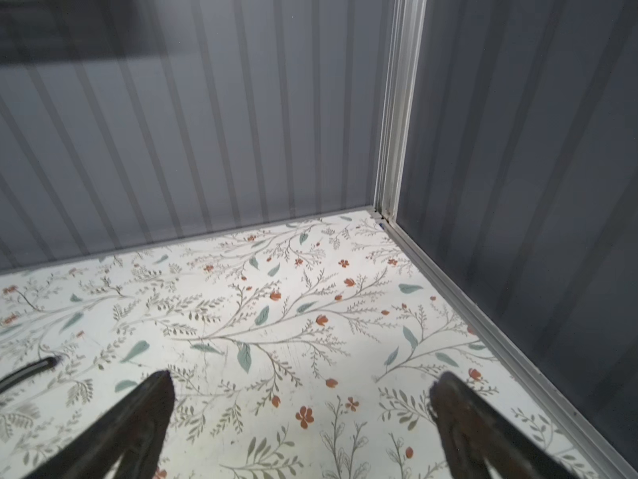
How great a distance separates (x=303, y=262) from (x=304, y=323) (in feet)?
0.359

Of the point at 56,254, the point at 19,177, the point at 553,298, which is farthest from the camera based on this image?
the point at 56,254

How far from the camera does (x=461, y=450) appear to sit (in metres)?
0.085

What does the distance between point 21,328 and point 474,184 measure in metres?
0.621

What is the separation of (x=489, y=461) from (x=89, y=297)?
0.480 meters

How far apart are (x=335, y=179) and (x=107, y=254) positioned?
0.436 m

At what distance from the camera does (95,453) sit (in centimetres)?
5.8

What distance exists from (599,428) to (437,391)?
29.8 centimetres

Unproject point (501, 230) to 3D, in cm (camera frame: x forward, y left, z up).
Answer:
(34.2, -22.2, 1.0)

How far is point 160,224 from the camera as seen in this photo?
0.491 m

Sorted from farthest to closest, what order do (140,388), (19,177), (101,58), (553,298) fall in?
(19,177) → (101,58) → (553,298) → (140,388)

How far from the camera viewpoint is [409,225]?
1.781 ft

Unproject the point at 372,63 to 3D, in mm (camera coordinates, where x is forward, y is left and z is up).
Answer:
(454, -89, 280)

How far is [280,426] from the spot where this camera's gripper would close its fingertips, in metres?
0.187

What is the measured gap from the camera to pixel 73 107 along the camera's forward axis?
36.7 centimetres

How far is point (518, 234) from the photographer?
32.2 centimetres

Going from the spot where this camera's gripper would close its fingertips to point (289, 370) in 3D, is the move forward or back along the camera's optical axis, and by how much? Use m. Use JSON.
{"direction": "forward", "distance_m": 0.190}

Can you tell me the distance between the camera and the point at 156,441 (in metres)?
0.081

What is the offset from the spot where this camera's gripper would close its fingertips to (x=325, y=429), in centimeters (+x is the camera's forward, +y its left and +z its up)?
(14.7, -1.2, -10.9)

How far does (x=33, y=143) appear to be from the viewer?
0.374 m

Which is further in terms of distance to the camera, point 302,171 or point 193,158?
point 302,171

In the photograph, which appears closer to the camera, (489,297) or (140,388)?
(140,388)

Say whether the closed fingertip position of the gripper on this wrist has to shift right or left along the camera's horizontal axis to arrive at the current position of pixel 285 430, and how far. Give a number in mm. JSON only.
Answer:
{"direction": "left", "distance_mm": 24}

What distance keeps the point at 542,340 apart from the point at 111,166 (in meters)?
0.637

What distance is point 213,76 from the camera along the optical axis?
398 mm

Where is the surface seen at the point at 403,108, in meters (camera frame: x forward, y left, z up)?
(0.479, -0.148, 0.217)

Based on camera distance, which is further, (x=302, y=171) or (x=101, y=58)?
(x=302, y=171)
